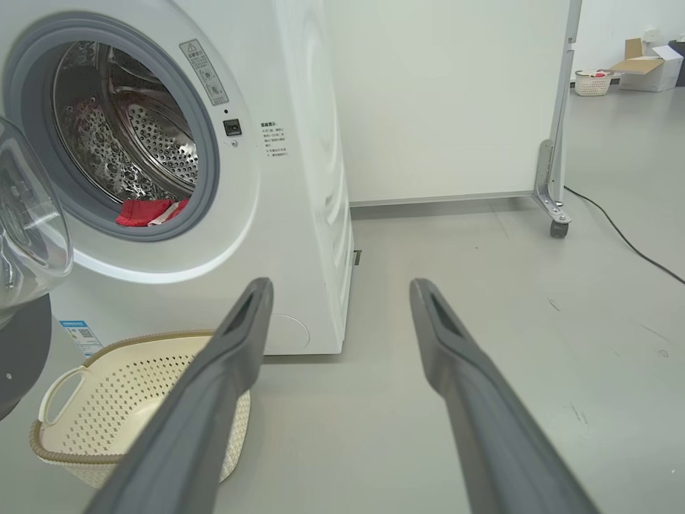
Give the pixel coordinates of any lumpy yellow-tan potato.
I'd need a view that shows the lumpy yellow-tan potato, and this one doesn't.
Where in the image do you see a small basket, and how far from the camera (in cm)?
x=592, y=81, 213.3 centimetres
